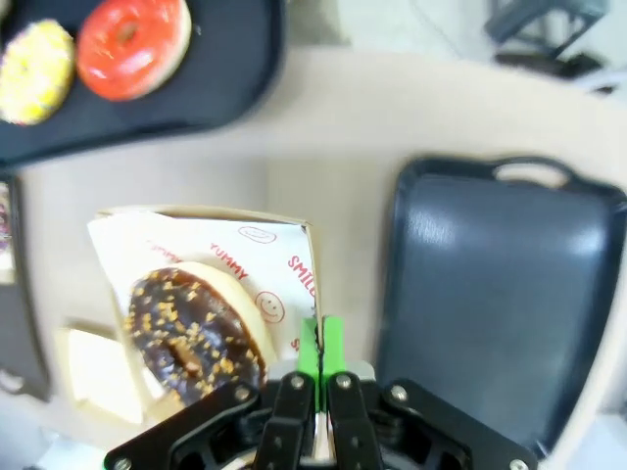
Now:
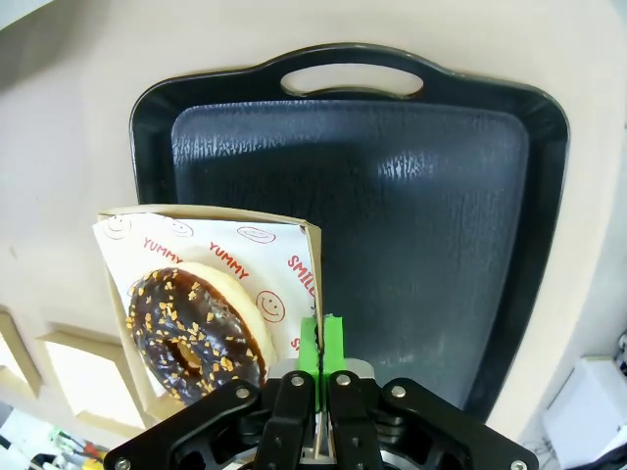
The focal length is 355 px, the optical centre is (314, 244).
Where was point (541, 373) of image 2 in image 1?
[603, 377]
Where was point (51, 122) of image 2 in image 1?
[276, 161]
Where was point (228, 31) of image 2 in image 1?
[452, 127]
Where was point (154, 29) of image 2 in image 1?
[396, 111]
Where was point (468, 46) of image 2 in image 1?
[578, 156]
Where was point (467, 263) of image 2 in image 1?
[571, 293]
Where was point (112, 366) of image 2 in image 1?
hidden
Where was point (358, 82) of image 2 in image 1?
[526, 175]
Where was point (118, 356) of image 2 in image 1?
hidden
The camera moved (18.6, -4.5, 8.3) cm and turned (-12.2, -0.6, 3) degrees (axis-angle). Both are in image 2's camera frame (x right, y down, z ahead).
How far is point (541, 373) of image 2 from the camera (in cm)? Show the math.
Match in image 1: (603, 377)
Lens distortion: too large to triangulate
Depth ≈ 29.7 cm
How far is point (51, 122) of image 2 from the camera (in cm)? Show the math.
Match in image 1: (276, 161)
Lens distortion: too large to triangulate
Depth ≈ 23.1 cm
